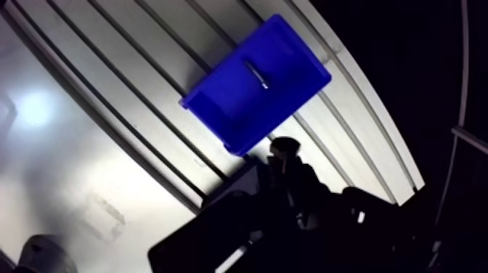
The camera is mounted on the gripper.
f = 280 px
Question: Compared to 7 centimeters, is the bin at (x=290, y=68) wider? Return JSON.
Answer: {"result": true}

